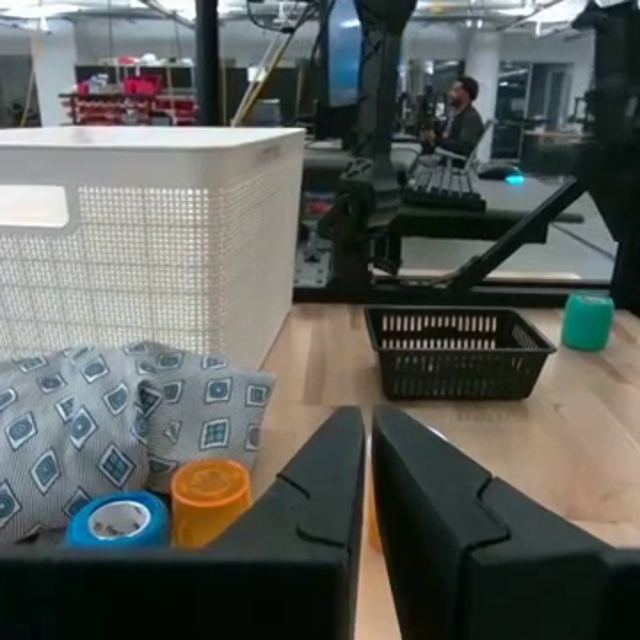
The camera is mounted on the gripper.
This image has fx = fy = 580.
Input: Suppose a camera move to centre the blue tape roll is too small. Which side of centre will the blue tape roll still be on, left or right?
Output: left
Input: To slide the blue tape roll away from the centre of the photo, which side of it should you push on, left or right?
Output: right
